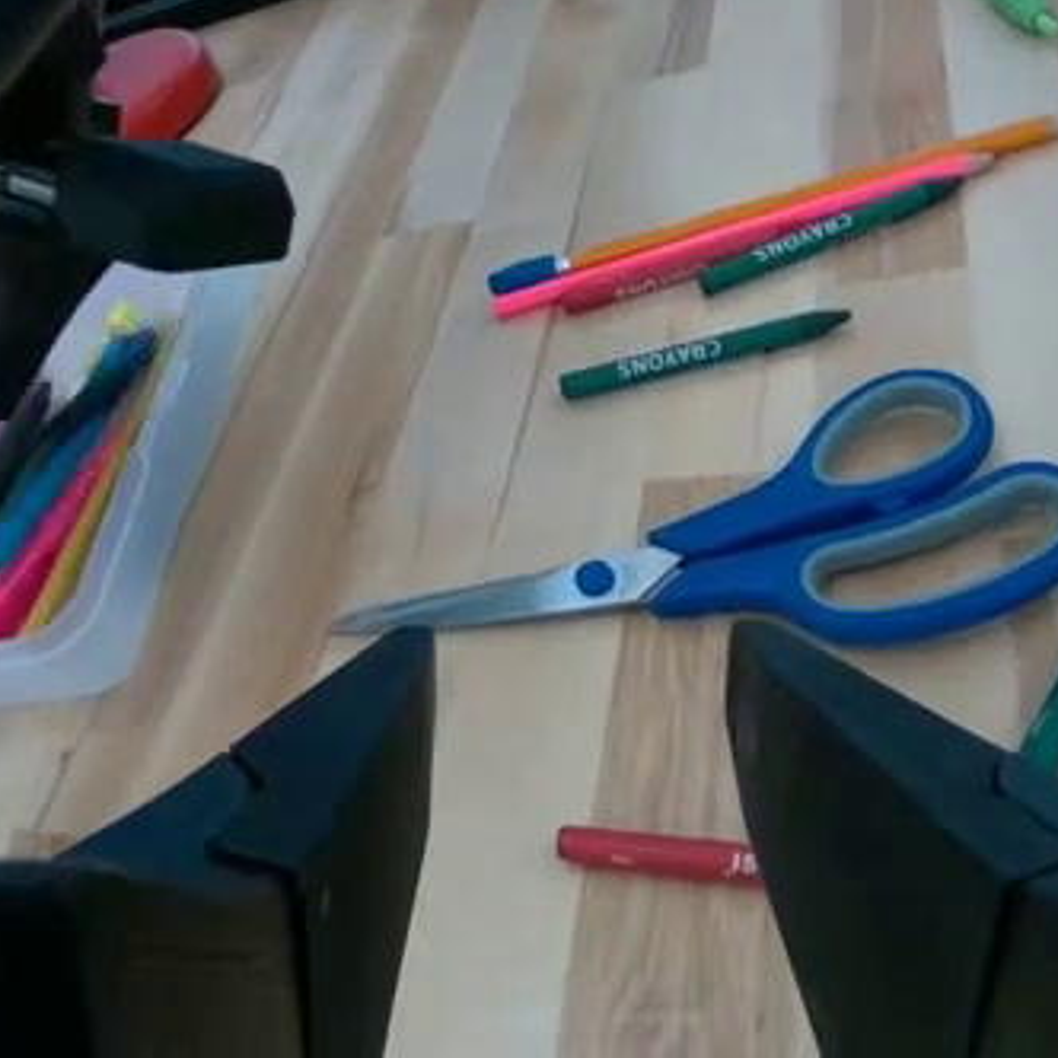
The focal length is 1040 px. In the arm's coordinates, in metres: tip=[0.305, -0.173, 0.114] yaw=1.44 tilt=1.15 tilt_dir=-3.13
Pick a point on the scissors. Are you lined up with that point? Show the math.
Scissors: pixel (804, 533)
Spot straight below the gripper: (744, 1034)
Offset right in the picture ≈ 0.034 m
Offset up in the picture ≈ 0.109 m
Picture right, in the arm's axes = (cos(yaw), sin(yaw)) = (cos(1.44), sin(1.44)) = (0.130, 0.991)
Picture up, in the arm's axes = (-sin(yaw), cos(yaw)) = (-0.991, 0.130)
Move = offset right * picture right + offset up * picture up = 0.034 * (0.130, 0.991) + 0.109 * (-0.991, 0.130) = (-0.104, 0.048) m
Goal = tip + move = (0.305, -0.173) + (-0.104, 0.048) = (0.201, -0.125) m
Distance to move = sqrt((-0.104)^2 + 0.048^2) = 0.115 m
Lined up (within 0.02 m)? 0.115 >= 0.02, so no
